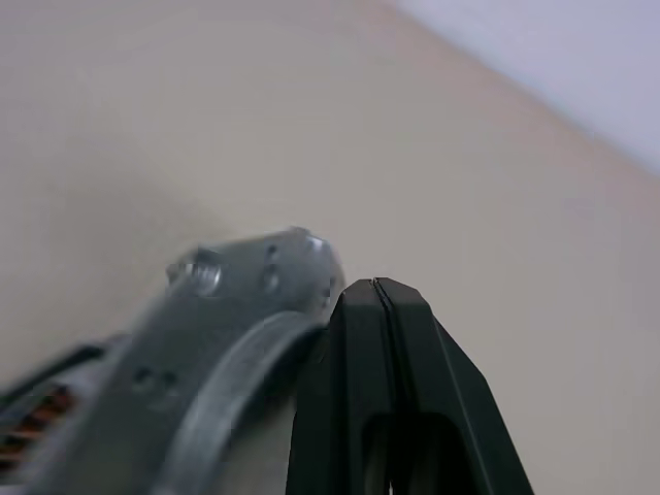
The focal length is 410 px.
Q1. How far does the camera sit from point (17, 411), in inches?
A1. 5.0 in

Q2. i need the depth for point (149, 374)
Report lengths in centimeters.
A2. 7.8 cm

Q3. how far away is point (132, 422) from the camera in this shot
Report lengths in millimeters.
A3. 77 mm

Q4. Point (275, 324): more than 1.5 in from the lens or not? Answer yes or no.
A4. Yes

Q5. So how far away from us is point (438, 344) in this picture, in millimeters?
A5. 67 mm

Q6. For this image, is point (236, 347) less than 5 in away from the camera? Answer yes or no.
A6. Yes

